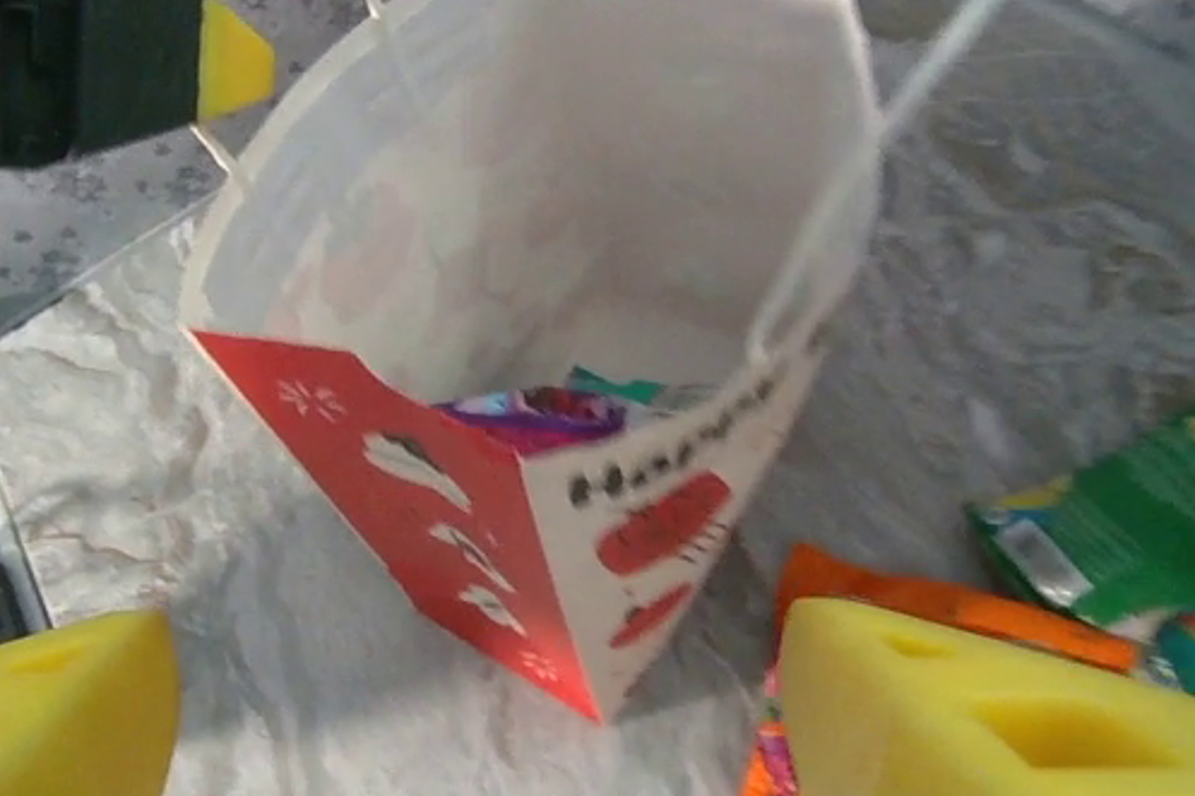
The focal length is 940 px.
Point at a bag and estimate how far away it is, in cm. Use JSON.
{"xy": [592, 150], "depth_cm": 41.7}
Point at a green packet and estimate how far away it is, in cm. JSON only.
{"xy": [1121, 544], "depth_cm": 38.7}
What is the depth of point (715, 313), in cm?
50.2
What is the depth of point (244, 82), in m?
0.28
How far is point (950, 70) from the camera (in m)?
0.59
